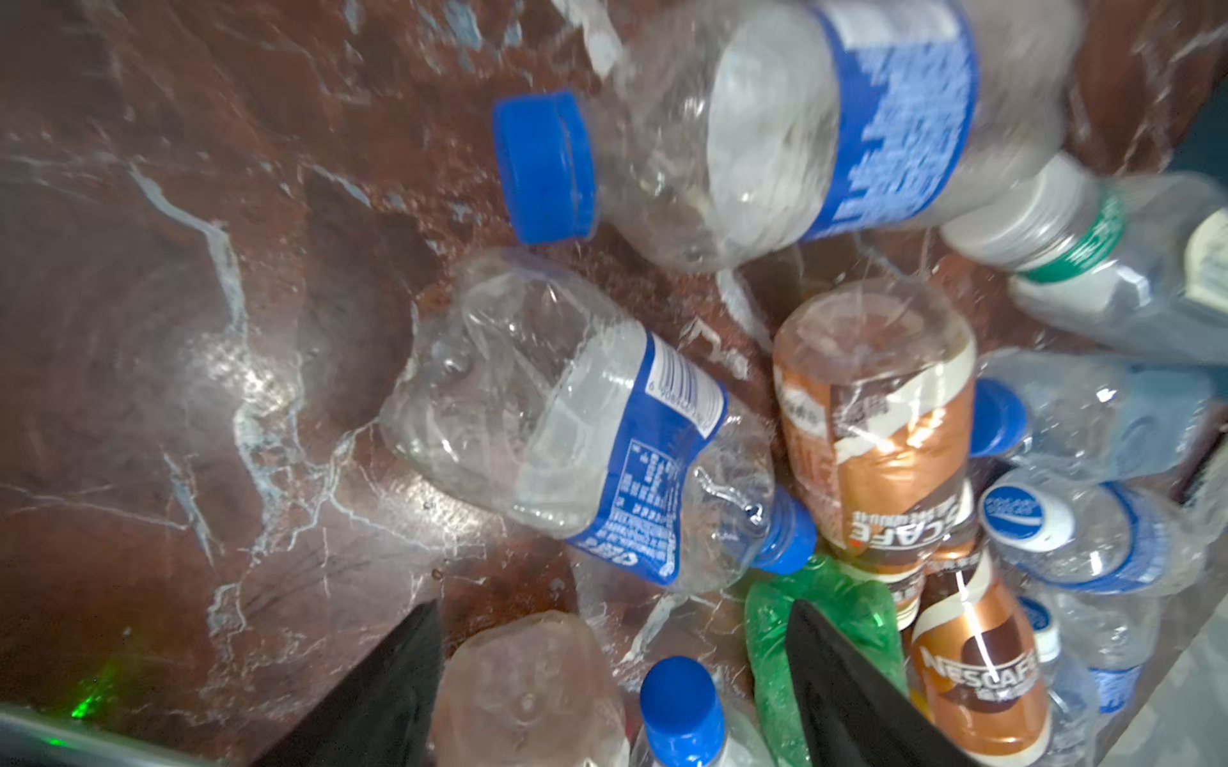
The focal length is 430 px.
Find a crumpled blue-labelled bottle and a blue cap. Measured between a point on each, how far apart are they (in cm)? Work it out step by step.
Crumpled blue-labelled bottle: at (584, 451), depth ≈ 10.3 cm
Blue cap: at (682, 704), depth ≈ 15.9 cm
Offset in the image plane ≈ 10.1 cm
Depth offset = 15.9 − 10.3 = 5.6 cm
Distance = √(offset in the image plane² + depth offset²) = √(10.1² + 5.6²) = 11.5 cm
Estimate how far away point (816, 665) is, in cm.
8.0
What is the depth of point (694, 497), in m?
0.143
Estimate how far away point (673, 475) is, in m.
0.119
